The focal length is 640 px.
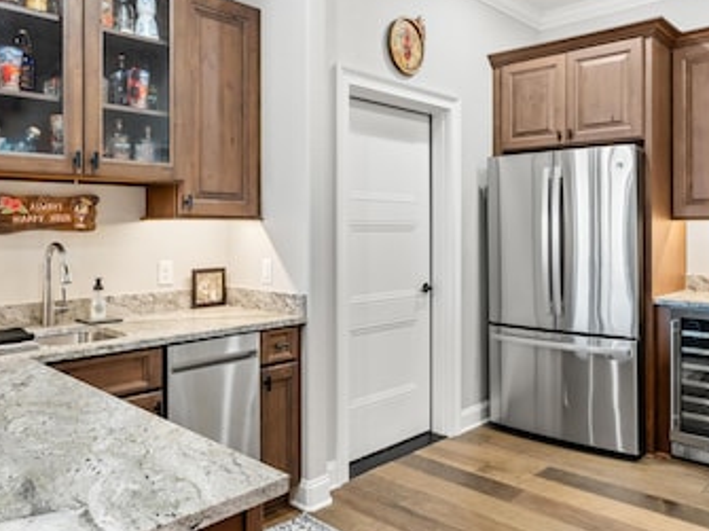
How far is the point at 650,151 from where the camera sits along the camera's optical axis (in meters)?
3.69

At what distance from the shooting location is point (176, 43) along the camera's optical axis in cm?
283

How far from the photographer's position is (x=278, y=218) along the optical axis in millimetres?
3197

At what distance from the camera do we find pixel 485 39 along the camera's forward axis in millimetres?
4279

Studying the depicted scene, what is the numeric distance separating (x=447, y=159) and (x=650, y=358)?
166 centimetres

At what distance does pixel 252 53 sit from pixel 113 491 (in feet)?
8.45

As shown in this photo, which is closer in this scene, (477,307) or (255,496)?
(255,496)

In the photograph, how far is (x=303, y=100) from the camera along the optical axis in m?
3.03

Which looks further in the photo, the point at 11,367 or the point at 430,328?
the point at 430,328

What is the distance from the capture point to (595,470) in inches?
141

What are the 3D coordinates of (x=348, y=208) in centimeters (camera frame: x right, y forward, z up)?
(-3, 333, 31)

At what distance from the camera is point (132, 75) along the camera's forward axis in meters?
2.73

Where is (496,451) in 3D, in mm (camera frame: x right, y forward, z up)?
(830, 3851, -1080)

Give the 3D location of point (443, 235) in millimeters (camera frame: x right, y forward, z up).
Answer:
(567, 4078, 200)

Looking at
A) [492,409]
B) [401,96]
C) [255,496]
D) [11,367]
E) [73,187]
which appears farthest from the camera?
[492,409]

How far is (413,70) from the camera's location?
3634mm

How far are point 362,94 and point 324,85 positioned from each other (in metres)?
0.39

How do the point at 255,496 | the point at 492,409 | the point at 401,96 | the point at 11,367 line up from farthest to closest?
the point at 492,409 → the point at 401,96 → the point at 11,367 → the point at 255,496

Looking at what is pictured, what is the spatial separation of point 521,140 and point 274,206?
1915mm

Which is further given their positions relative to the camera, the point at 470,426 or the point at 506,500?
the point at 470,426

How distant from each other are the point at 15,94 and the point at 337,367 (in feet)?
6.24

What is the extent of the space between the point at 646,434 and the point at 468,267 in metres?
1.40

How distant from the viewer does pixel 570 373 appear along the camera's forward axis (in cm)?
389
